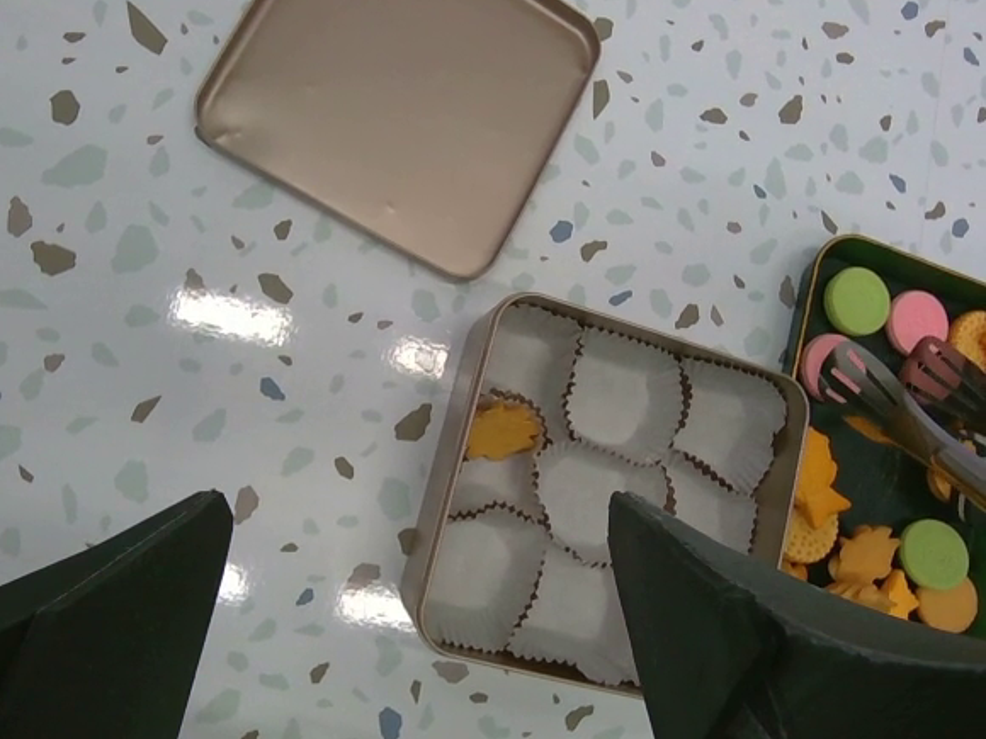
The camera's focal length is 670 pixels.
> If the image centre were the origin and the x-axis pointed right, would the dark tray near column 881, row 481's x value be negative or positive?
positive
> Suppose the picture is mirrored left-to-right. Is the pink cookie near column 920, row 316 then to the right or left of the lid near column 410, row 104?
left
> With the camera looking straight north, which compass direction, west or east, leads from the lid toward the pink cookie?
east
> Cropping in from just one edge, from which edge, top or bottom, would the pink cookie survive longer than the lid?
top
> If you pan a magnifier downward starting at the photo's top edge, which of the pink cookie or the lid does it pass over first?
the lid
